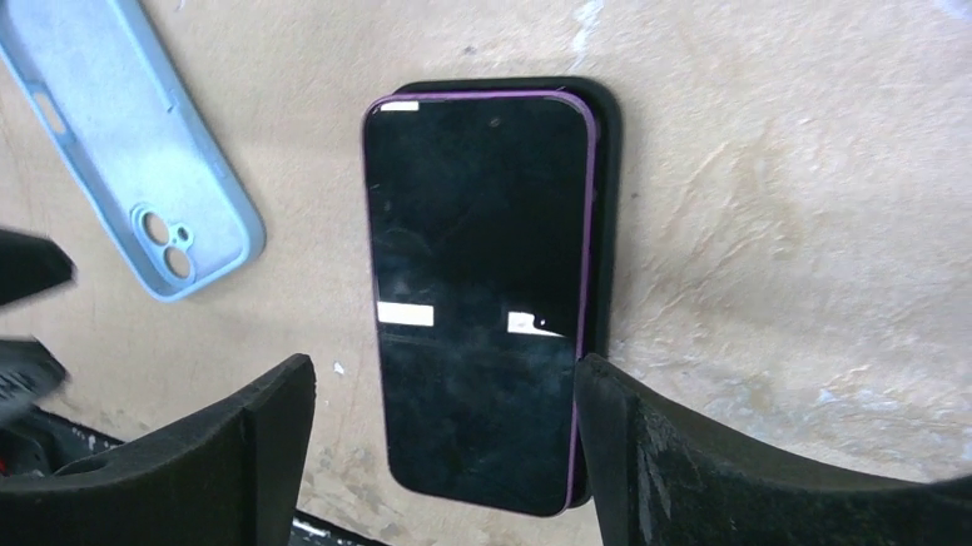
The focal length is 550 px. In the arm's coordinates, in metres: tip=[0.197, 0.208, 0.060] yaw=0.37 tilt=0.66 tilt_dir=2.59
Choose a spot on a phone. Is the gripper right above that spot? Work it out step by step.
Phone: at (472, 301)
Where the gripper would land: (487, 323)
Error right in the image ≈ -0.005 m
Error up in the image ≈ 0.007 m
Image right, in the arm's axes = (cos(yaw), sin(yaw)) = (cos(0.37), sin(0.37)) = (0.932, 0.362)
Image up, in the arm's axes = (-sin(yaw), cos(yaw)) = (-0.362, 0.932)
Move = error right × image right + error up × image up = -0.005 × (0.932, 0.362) + 0.007 × (-0.362, 0.932) = (-0.007, 0.005) m
New position = tip + move = (0.197, 0.208) + (-0.007, 0.005) = (0.190, 0.213) m
Length of the move = √((-0.007)² + 0.005²) = 0.009 m
Lined up (within 0.02 m)? 0.009 < 0.02, so yes
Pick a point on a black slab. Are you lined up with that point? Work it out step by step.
Black slab: at (606, 226)
Where the gripper would land: (487, 323)
Error right in the image ≈ 0.033 m
Error up in the image ≈ 0.033 m
Image right, in the arm's axes = (cos(yaw), sin(yaw)) = (cos(0.37), sin(0.37)) = (0.932, 0.362)
Image up, in the arm's axes = (-sin(yaw), cos(yaw)) = (-0.362, 0.932)
Move = error right × image right + error up × image up = 0.033 × (0.932, 0.362) + 0.033 × (-0.362, 0.932) = (0.019, 0.043) m
New position = tip + move = (0.197, 0.208) + (0.019, 0.043) = (0.216, 0.251) m
Length of the move = √(0.019² + 0.043²) = 0.047 m
Lined up (within 0.02 m)? 0.047 ≥ 0.02, so no
